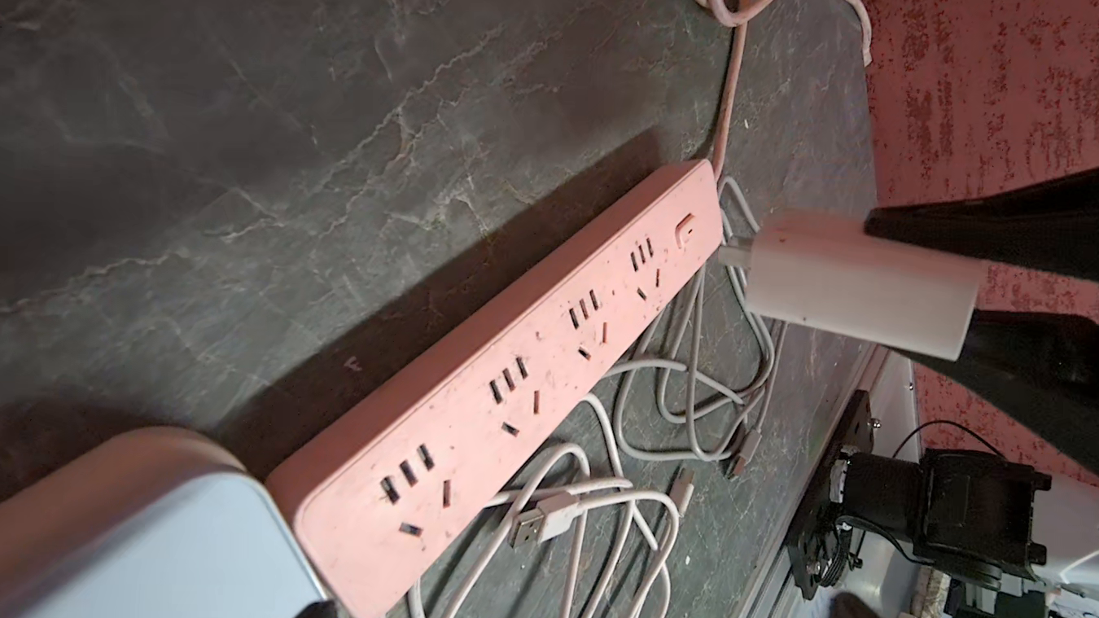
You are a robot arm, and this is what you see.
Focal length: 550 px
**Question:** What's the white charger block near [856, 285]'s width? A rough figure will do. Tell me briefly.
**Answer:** Somewhere near 0.03 meters.

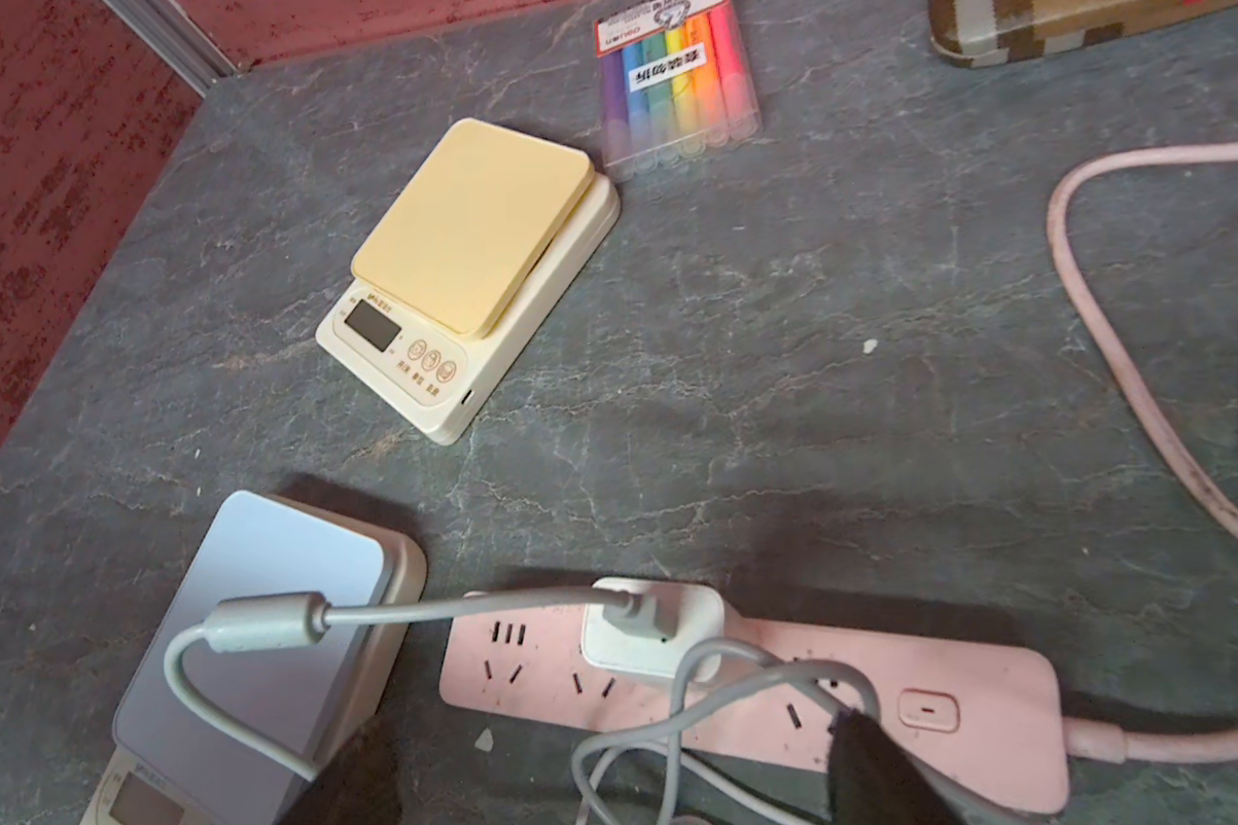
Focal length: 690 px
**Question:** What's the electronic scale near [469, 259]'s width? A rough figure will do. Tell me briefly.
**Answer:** Somewhere near 0.17 meters.

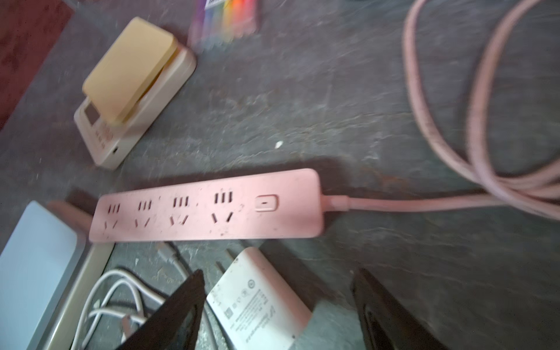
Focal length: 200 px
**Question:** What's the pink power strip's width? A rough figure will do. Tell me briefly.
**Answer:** Somewhere near 0.04 meters.

